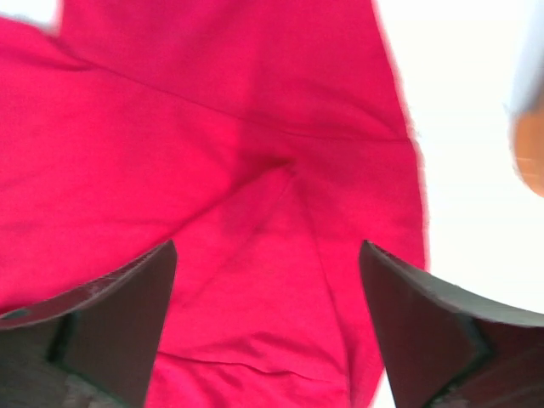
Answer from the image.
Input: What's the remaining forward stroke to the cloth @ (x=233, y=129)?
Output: Roughly 8.6 centimeters.
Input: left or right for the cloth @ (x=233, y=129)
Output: That's left.
